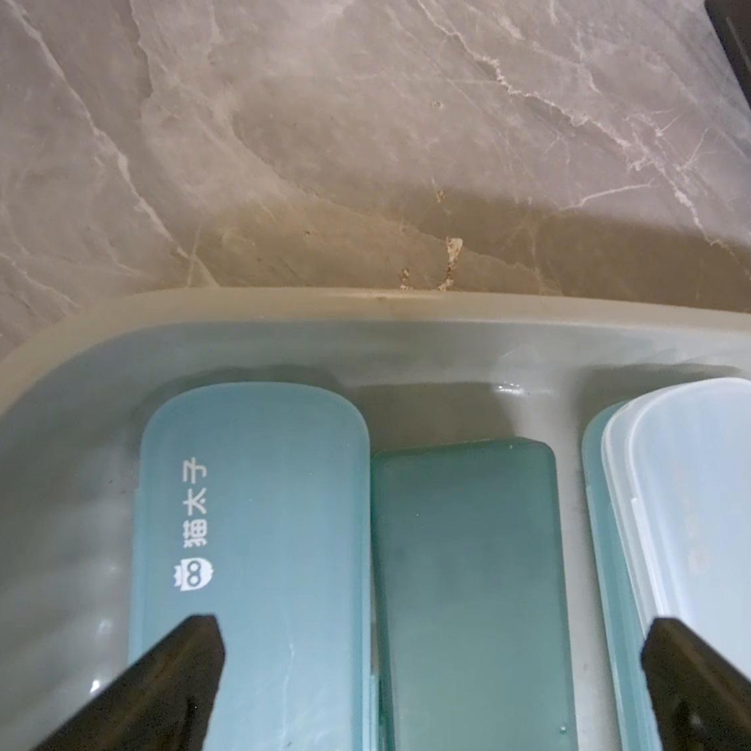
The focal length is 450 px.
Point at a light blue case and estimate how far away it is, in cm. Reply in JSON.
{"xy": [249, 546], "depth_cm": 14.6}
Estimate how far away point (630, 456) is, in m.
0.175
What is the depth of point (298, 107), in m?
0.187
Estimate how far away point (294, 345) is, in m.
0.138
